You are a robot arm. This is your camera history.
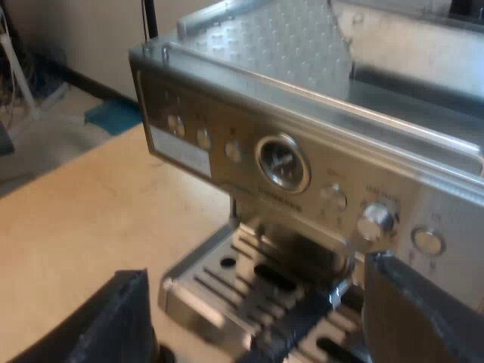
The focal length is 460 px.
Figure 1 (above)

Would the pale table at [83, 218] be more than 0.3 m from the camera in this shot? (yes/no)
yes
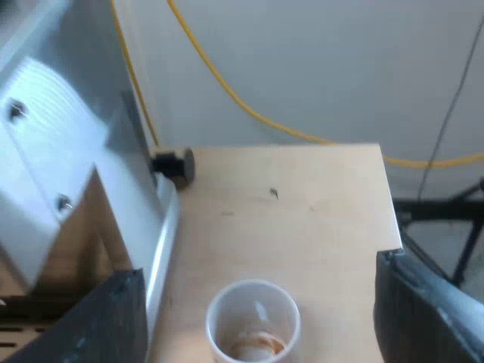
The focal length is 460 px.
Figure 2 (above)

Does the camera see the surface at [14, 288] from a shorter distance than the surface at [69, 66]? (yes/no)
yes
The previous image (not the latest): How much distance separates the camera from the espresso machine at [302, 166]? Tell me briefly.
Approximately 0.299 m.
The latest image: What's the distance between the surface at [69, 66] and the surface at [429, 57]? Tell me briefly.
Estimated: 0.948 m.
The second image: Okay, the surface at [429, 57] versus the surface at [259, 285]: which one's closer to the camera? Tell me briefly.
It's the surface at [259, 285].
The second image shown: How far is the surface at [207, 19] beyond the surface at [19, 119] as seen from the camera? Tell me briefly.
Close to 0.785 m.
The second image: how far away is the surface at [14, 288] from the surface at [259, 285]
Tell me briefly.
Close to 0.222 m.
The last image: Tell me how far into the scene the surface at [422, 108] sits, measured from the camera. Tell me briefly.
I'd estimate 1.166 m.
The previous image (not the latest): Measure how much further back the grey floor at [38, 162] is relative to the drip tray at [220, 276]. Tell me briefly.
The grey floor at [38, 162] sits 1.432 m further back.
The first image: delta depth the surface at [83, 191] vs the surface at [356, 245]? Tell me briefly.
The gap is 0.430 m.
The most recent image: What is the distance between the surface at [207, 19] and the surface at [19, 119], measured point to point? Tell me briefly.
~0.857 m
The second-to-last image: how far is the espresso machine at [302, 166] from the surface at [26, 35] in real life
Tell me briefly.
About 2.592 m apart.
